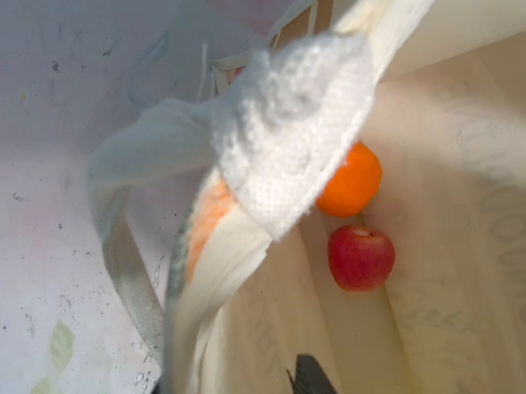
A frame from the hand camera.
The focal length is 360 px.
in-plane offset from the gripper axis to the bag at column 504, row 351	Right: 18.1cm, down: 13.4cm.
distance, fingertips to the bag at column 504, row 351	24.8cm.
